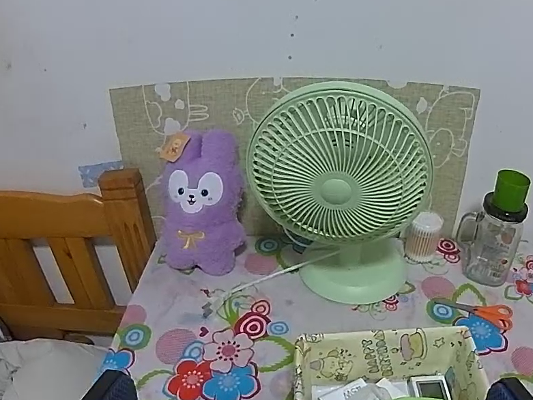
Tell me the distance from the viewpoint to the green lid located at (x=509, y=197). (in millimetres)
The camera is 557 millimeters from the green lid located at (x=509, y=197).

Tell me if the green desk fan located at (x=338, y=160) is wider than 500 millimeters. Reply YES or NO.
NO

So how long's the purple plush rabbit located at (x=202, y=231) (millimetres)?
About 220 millimeters.

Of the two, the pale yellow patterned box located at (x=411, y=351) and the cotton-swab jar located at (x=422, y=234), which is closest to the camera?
Pretty sure it's the pale yellow patterned box.

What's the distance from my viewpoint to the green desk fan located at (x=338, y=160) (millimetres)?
Maybe 434 millimeters.

